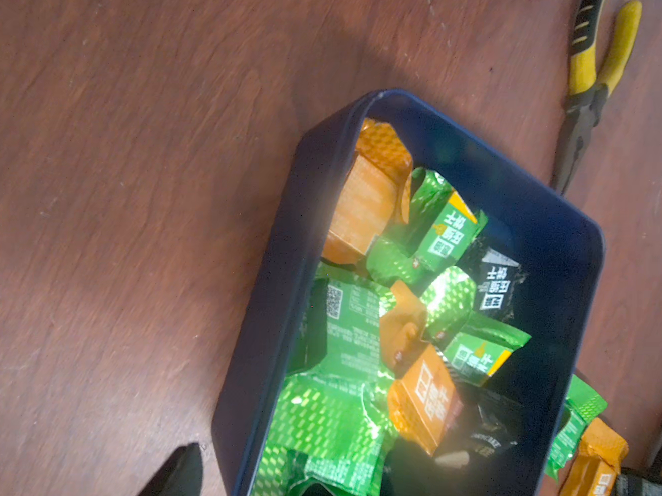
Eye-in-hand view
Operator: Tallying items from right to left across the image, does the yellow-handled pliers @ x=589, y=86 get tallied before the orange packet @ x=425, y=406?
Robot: yes
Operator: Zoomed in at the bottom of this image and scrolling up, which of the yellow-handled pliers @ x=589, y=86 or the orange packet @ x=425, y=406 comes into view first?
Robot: the orange packet
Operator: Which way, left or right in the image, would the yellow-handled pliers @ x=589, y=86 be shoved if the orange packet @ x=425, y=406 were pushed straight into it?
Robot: right
